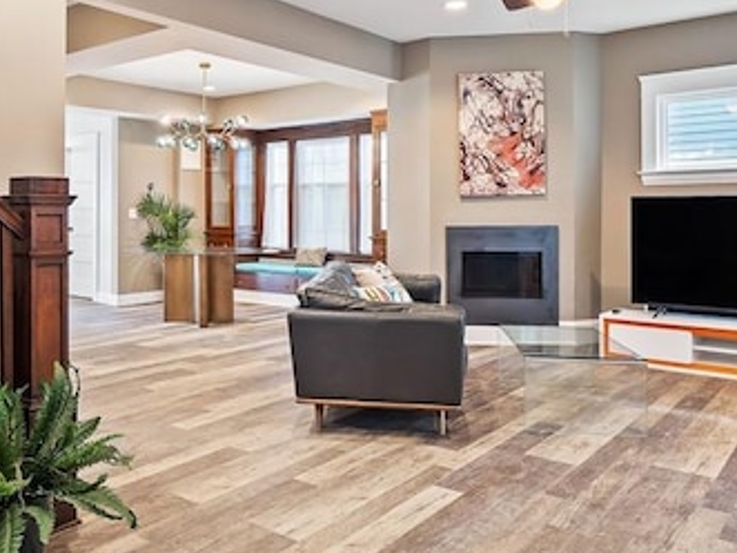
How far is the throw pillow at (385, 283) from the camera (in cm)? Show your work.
Opposite edges: (352, 265), (412, 302)
True size ≈ 48.8 cm
Size in pixels = √((412 - 352)² + (302 - 265)²) = 70 px
Focal length ≈ 690 px
Distance from the camera = focal length × true size / size in pixels = 690 × 48.8 / 70 = 481.0 cm
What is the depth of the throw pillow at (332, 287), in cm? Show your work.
Opposite edges: (297, 293), (358, 293)
True size ≈ 36.5 cm
Size in pixels = 358 - 297 = 61 px
Distance from the camera = focal length × true size / size in pixels = 690 × 36.5 / 61 = 412.9 cm
